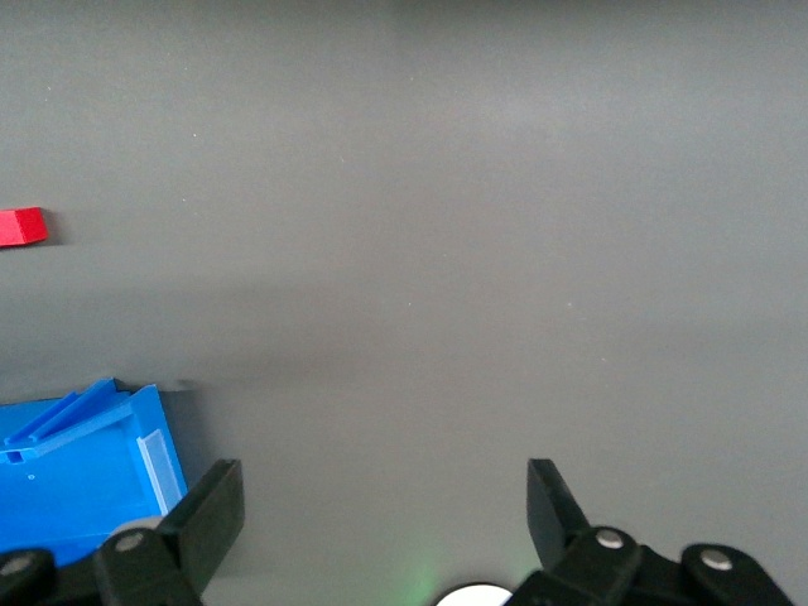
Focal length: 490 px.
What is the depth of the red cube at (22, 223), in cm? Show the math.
True size ~ 4.0 cm
Edge pixels: (21, 207), (25, 245)
Size in pixels = sqrt((25 - 21)**2 + (245 - 207)**2) = 38 px
Distance = focal length * true size / size in pixels = 490 * 4.0 / 38 = 51.6 cm
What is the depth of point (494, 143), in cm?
52.3
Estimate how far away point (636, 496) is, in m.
0.670
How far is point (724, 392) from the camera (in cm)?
62.3
